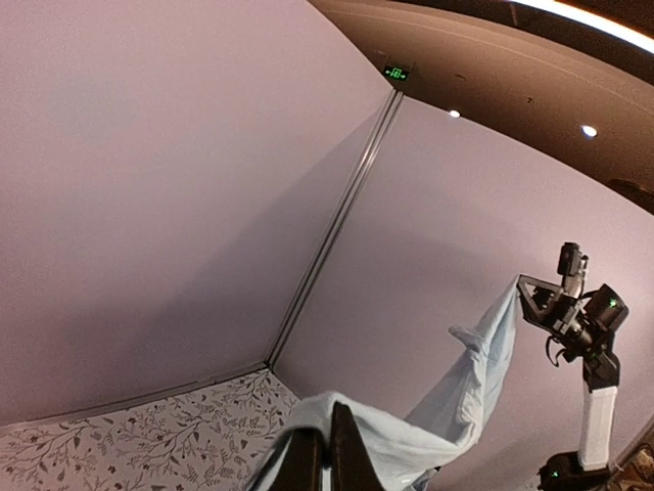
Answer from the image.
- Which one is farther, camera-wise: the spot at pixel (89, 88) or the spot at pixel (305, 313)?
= spot at pixel (305, 313)
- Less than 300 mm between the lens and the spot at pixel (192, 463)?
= Nope.
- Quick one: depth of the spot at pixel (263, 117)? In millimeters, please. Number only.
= 634
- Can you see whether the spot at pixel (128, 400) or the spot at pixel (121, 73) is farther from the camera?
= spot at pixel (128, 400)
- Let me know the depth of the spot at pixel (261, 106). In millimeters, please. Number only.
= 615
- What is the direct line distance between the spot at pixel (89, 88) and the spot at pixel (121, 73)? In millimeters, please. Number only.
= 50
